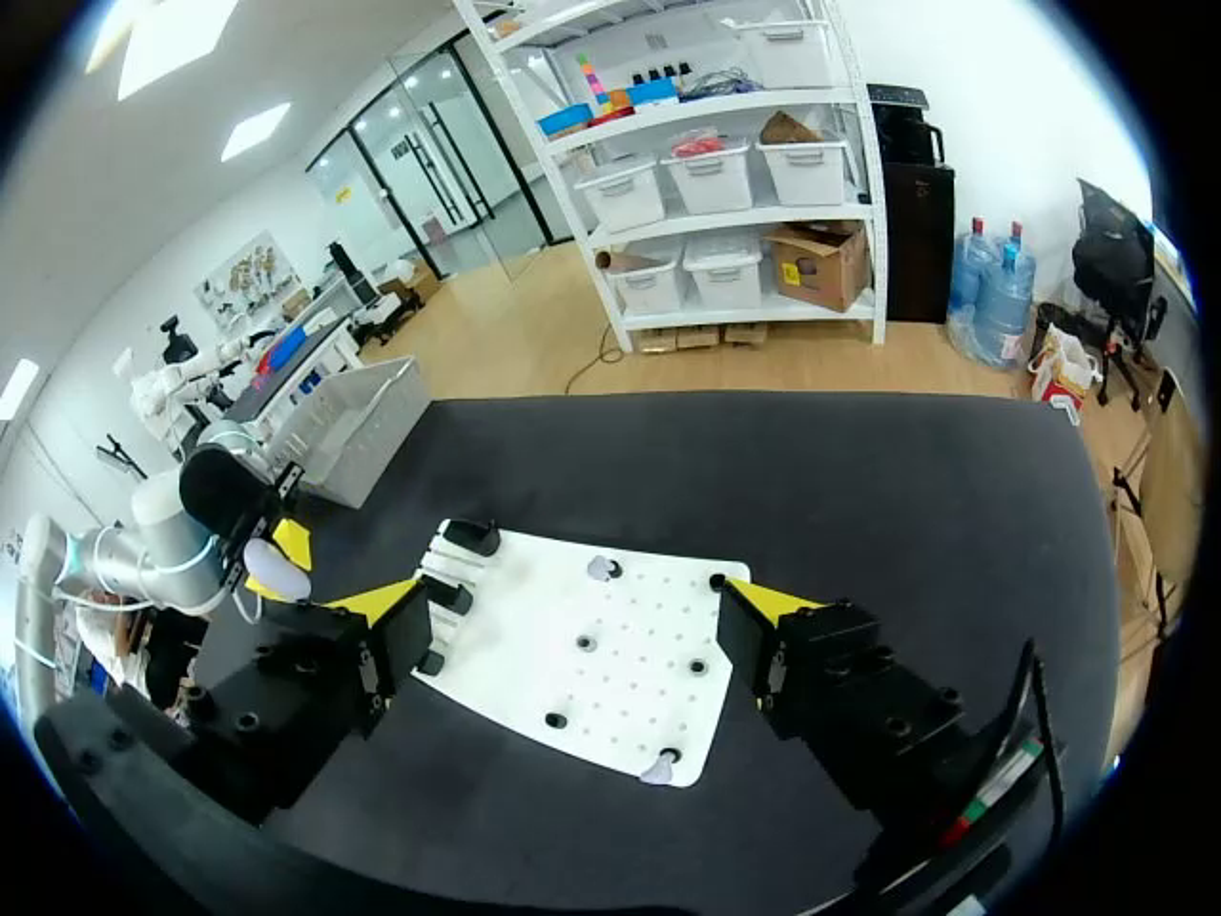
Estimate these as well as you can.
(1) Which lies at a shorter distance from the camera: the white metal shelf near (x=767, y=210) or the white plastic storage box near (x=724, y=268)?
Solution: The white metal shelf.
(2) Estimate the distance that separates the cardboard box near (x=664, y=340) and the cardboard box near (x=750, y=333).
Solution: Approximately 39.0 centimetres.
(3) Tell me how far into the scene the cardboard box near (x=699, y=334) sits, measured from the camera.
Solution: Approximately 166.5 centimetres.
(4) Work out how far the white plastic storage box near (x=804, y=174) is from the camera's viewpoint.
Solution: Approximately 92.5 centimetres.
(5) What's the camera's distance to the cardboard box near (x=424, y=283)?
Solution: Approximately 374.2 centimetres.
